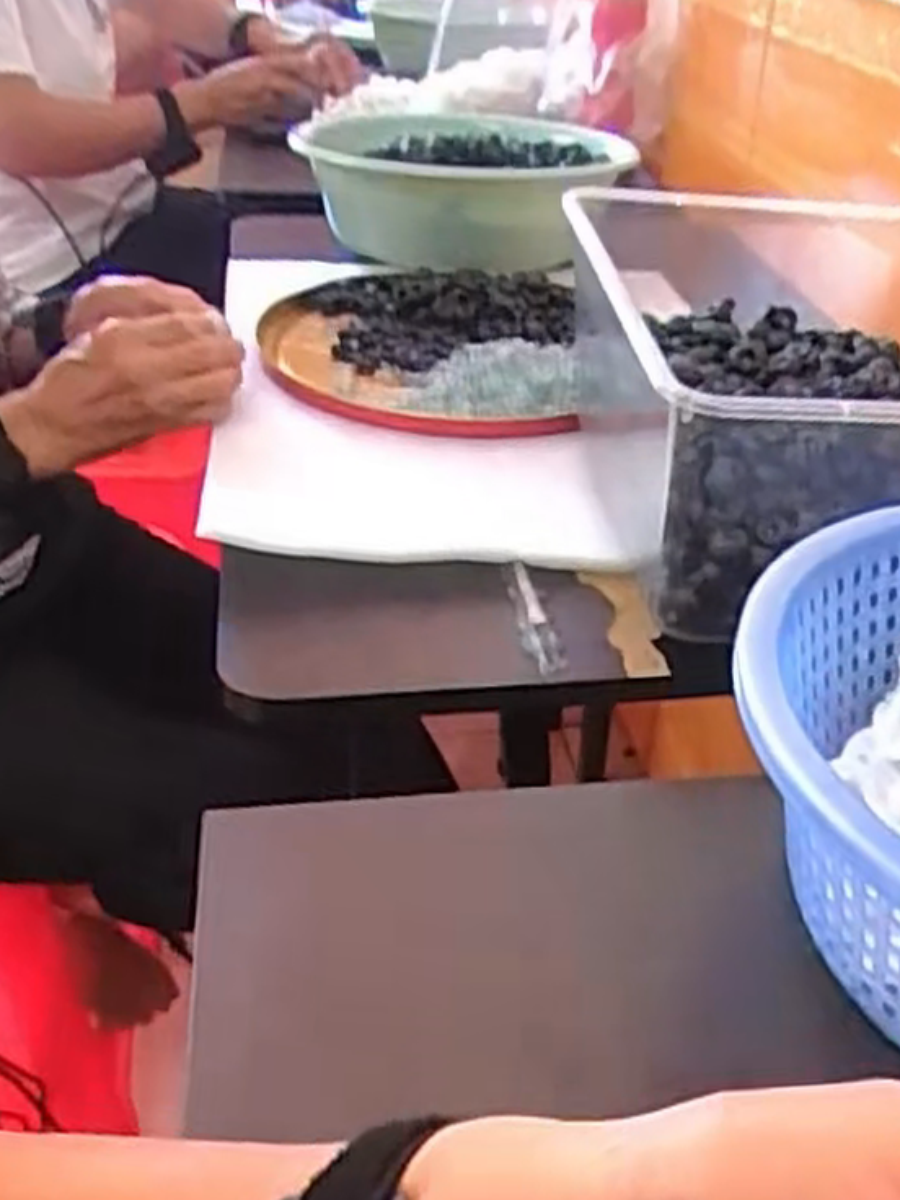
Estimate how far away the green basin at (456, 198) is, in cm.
107.8
